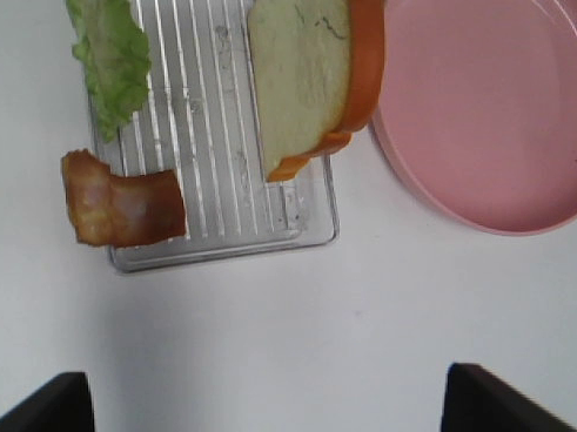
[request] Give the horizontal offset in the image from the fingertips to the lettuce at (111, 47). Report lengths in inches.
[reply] 3.4 inches to the left, roughly.
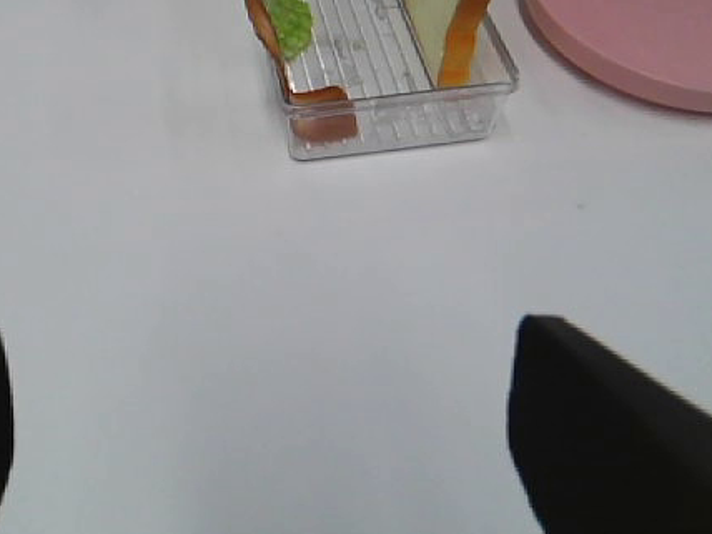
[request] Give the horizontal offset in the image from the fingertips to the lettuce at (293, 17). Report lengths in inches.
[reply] 1.2 inches to the right, roughly.
